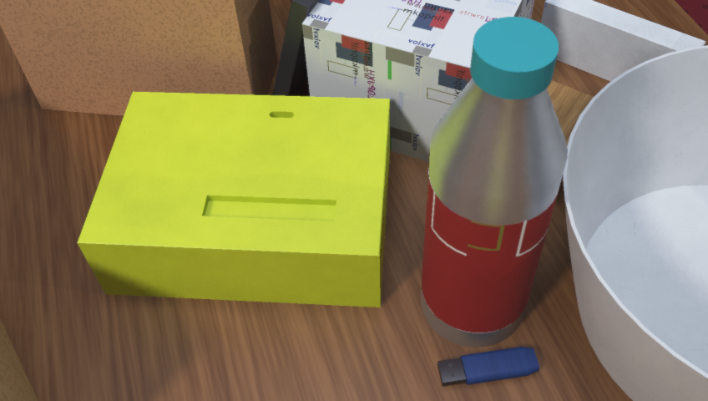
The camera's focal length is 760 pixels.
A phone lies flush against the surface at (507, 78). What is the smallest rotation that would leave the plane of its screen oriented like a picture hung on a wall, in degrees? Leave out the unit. 0
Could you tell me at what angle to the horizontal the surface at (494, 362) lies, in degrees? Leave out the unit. 0
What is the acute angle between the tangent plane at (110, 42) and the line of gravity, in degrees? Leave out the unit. 0
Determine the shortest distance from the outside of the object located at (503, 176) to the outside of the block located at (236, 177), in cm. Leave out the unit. 2
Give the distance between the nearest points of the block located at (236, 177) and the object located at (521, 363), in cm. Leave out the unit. 4
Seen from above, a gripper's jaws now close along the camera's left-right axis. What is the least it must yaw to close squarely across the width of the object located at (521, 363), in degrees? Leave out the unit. 84
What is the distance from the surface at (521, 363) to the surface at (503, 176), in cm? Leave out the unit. 13
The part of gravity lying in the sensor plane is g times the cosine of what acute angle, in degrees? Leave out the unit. 51
